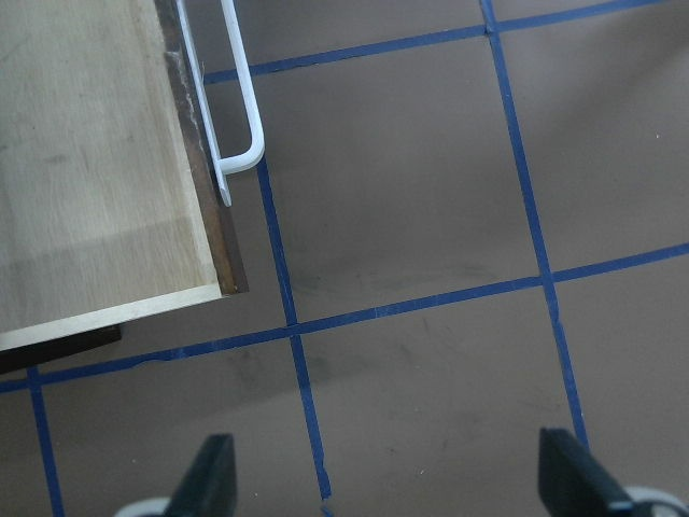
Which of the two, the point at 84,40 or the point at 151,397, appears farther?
the point at 151,397

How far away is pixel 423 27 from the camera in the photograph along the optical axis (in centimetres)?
47.4

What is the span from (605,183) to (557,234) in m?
0.07

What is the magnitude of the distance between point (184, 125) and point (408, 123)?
0.25 metres

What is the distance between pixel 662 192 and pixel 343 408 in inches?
14.28

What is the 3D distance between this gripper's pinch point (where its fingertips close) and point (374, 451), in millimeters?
317

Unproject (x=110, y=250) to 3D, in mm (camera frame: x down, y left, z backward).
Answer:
(-4, 162, -336)

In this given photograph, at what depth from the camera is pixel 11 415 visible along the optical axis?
0.45 metres

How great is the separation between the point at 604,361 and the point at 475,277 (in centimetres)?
14.3

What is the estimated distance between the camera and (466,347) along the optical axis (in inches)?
18.09

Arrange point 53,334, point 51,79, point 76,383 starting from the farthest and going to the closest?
point 76,383, point 51,79, point 53,334

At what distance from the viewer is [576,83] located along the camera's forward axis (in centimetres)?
47.4

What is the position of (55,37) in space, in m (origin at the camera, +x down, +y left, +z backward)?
(-0.150, 0.202, -0.338)

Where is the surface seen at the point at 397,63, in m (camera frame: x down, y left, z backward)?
(-0.183, -0.045, -0.472)

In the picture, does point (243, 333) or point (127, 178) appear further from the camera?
point (243, 333)

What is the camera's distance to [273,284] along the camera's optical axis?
45.9 cm

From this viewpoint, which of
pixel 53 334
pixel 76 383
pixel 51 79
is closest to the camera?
pixel 53 334

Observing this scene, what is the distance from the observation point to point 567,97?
1.554 feet

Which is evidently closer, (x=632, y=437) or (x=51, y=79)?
(x=51, y=79)

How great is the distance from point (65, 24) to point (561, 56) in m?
0.42

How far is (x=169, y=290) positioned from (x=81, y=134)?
4.81 inches

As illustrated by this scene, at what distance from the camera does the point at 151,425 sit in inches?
17.69

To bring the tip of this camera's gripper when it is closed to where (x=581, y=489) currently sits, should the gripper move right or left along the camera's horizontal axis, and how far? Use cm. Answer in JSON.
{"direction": "right", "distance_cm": 4.4}

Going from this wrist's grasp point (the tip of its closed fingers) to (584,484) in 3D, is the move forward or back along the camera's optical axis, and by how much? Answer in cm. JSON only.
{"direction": "back", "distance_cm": 4.3}

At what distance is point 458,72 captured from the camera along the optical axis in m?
0.47

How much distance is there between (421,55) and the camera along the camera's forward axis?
47.3 centimetres

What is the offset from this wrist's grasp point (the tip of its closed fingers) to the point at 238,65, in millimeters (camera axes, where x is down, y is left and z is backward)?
(-180, 81, -153)
